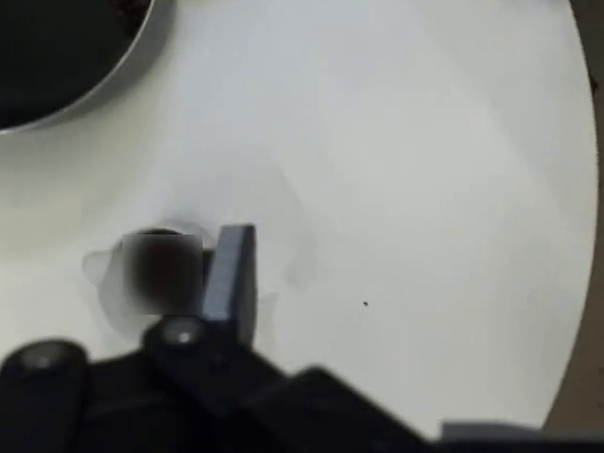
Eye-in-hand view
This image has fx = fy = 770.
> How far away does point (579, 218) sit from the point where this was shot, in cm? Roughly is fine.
About 60 cm.
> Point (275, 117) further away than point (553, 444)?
Yep.
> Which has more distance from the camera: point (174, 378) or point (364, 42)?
Point (364, 42).
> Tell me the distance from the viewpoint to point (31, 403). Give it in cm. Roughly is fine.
About 10 cm.
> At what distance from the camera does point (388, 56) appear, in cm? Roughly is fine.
About 59 cm.
